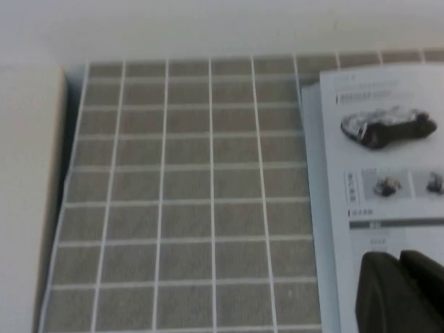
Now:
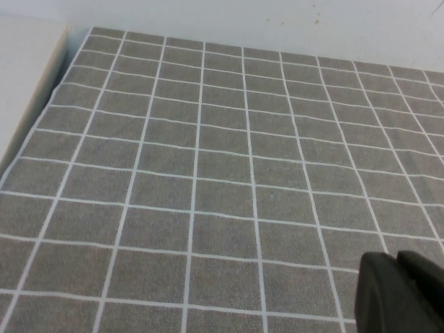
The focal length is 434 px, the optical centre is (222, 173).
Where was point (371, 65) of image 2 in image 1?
[402, 51]
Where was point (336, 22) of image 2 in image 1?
[358, 19]
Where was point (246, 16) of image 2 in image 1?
[253, 29]
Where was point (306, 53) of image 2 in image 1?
[326, 50]
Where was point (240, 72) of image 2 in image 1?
[251, 104]
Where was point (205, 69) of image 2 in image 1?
[214, 109]
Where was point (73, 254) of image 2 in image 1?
out of view
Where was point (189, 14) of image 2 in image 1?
[188, 37]
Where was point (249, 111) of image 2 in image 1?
[264, 170]
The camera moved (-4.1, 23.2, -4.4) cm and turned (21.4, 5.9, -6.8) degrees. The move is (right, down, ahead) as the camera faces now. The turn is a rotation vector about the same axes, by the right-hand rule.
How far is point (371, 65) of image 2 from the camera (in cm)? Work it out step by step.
Same point in image 1: (402, 51)
Lens distortion: small
Without the rotation = (402, 51) rotated by (-21.4, -5.9, 6.8) degrees = (351, 236)
Shift in y = 236 − 65 = 171 px
Pixels from centre = 236 − 173 = 63 px
Depth = (focal length × move down − pixels from centre × move ahead) ÷ shift = (434 × 23.2 − 63 × (-4.4)) ÷ 171 = (10068.8 − (-277.2)) ÷ 171 = 10346 ÷ 171 = 60.5 cm
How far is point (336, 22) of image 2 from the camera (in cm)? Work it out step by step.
Same point in image 1: (358, 19)
Lens distortion: small
Without the rotation = (358, 19) rotated by (-21.4, -5.9, 6.8) degrees = (311, 202)
Shift in y = 202 − 22 = 180 px
Pixels from centre = 202 − 173 = 29 px
Depth = (focal length × move down − pixels from centre × move ahead) ÷ shift = (434 × 23.2 − 29 × (-4.4)) ÷ 180 = (10068.8 − (-127.6)) ÷ 180 = 10196.4 ÷ 180 = 56.6 cm
